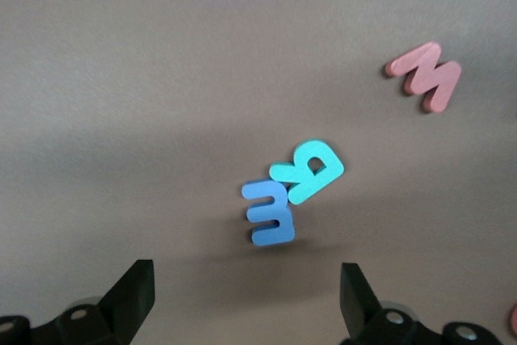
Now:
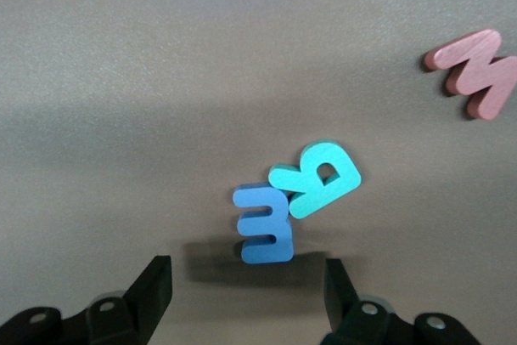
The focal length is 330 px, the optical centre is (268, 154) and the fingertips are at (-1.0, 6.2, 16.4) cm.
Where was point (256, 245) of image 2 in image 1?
[264, 229]
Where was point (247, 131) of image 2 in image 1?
[249, 136]
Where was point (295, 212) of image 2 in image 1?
[293, 199]
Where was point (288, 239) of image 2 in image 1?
[289, 222]
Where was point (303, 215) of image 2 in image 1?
[300, 201]
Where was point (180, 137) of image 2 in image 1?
[195, 146]
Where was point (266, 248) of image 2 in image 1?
[272, 231]
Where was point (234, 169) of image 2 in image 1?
[241, 169]
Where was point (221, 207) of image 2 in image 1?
[233, 201]
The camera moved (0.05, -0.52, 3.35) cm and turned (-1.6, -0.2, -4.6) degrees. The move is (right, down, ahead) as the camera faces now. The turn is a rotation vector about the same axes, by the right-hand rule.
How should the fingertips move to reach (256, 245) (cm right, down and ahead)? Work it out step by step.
In image 1: (264, 229)
Lens distortion: small
With the camera's turn undone = (264, 229) rotated by (1.6, 0.2, 4.6) degrees = (260, 219)
Parallax in y = 219 − 245 = -26 px
Pixels from centre = 219 − 154 = 65 px
Depth = (focal length × move down − pixels from centre × move ahead) / parallax = (330 × (-0.52) − 65 × 3.35) / (-26) = (-171.6 − 217.75) / (-26) = -389.35 / (-26) = 15.0 cm
Right of the camera = (x − centre x) × depth / focal length = (256 − 268) × 15.0 / 330 = -0.5 cm
Down from the camera = (y − centre y) × depth / focal length = (245 − 154) × 15.0 / 330 = 4.1 cm
Offset = (right, down, depth) − fingertips = (-0.5, 4.1, 15.0) − (-1.0, 6.2, 16.4) = (0.5, -2.1, -1.4) cm
Would the fingertips close on that exact spot? no
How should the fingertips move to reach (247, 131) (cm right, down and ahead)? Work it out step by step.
In image 1: (249, 136)
Lens distortion: small
With the camera's turn undone = (249, 136) rotated by (1.6, 0.2, 4.6) degrees = (252, 125)
Parallax in y = 125 − 131 = -6 px, too small to triangulate
Depth ≈ 14.4 cm
Right of the camera = (x − centre x) × depth / focal length = (247 − 268) × 14.4 / 330 = -0.9 cm
Down from the camera = (y − centre y) × depth / focal length = (131 − 154) × 14.4 / 330 = -1.0 cm
Offset = (right, down, depth) − fingertips = (-0.9, -1.0, 14.4) − (-1.0, 6.2, 16.4) = (0.1, -7.2, -2.0) cm
Would the fingertips close on that exact spot? no
